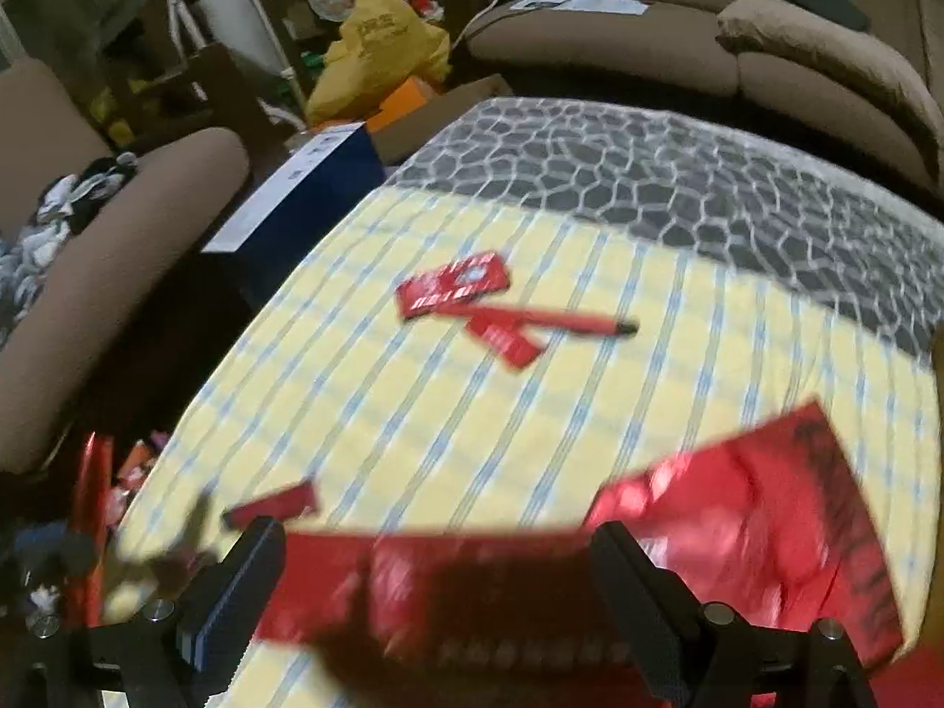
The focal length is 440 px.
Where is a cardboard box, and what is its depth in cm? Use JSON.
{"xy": [405, 134], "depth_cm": 83.6}
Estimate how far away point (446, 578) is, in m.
0.169
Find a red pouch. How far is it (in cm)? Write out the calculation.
Location: (473, 276)
Opposite edges: (396, 300), (506, 267)
Span in pixels = √((506 - 396)² + (300 - 267)²) = 115 px
Actual span ≈ 7.3 cm
Depth = focal length · actual span / span in pixels = 440 · 7.3 / 115 = 27.9 cm
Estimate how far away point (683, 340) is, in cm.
21.6
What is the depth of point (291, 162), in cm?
73.8
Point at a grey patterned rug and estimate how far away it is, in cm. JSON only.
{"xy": [758, 205], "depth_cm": 25.7}
